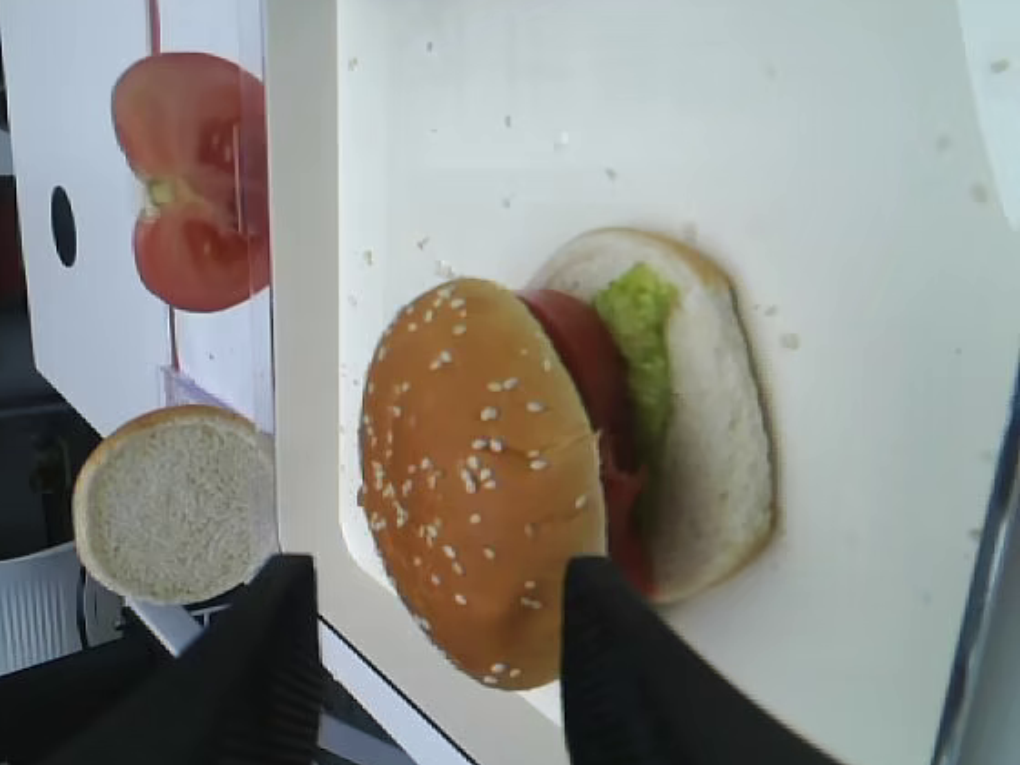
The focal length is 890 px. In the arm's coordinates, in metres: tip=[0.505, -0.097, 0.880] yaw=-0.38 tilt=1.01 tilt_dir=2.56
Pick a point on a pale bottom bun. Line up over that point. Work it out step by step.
Pale bottom bun: at (727, 427)
Spot straight below the gripper: (885, 490)
Error right in the picture ≈ -0.028 m
Error up in the picture ≈ 0.008 m
Picture right, in the arm's axes = (cos(yaw), sin(yaw)) = (cos(-0.38), sin(-0.38)) = (0.929, -0.371)
Picture up, in the arm's axes = (-sin(yaw), cos(yaw)) = (0.371, 0.929)
Move = error right × picture right + error up × picture up = -0.028 × (0.929, -0.371) + 0.008 × (0.371, 0.929) = (-0.023, 0.018) m
New position = tip + move = (0.505, -0.097) + (-0.023, 0.018) = (0.482, -0.079) m
Length of the move = √((-0.023)² + 0.018²) = 0.029 m
Lined up before moving (within 0.02 m)? 0.029 ≥ 0.02, so no
